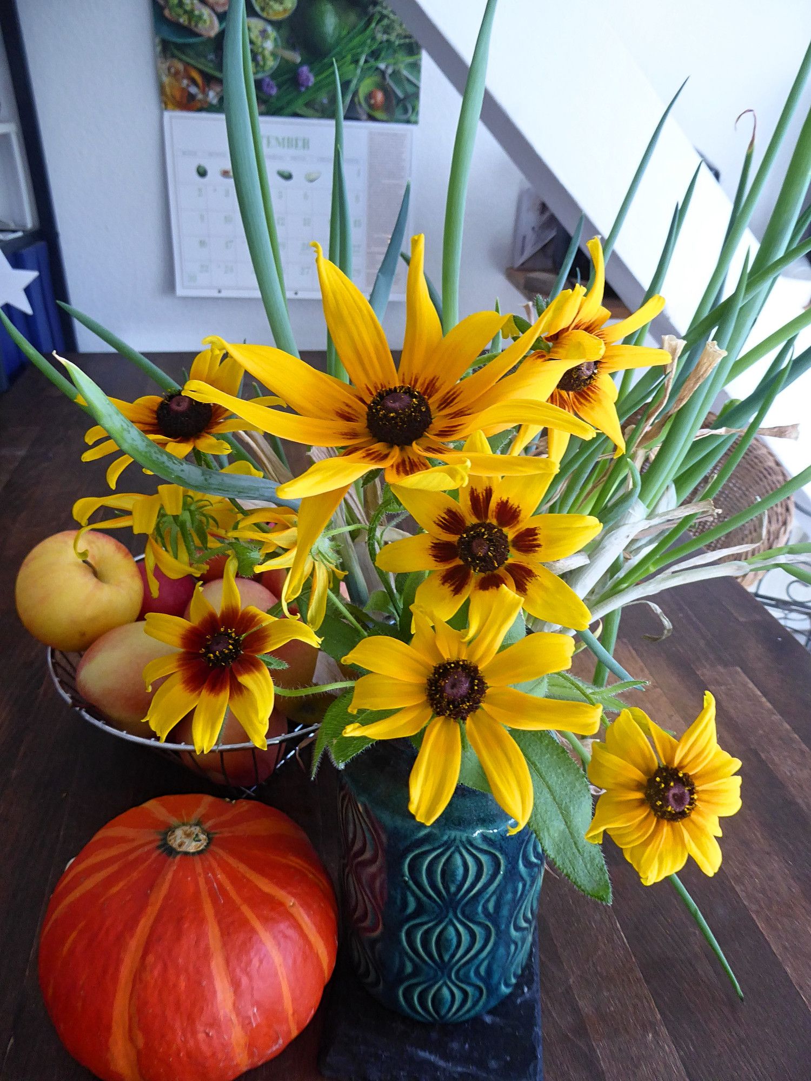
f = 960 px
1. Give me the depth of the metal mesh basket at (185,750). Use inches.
About 20.9 in
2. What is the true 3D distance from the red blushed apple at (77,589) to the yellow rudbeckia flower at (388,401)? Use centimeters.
About 34.9 cm
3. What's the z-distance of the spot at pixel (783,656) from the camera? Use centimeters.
About 76.3 cm
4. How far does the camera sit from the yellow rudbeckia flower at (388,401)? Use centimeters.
About 34.5 cm
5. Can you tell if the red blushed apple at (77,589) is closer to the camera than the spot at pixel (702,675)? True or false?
True
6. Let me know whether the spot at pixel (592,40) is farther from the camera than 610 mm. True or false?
True
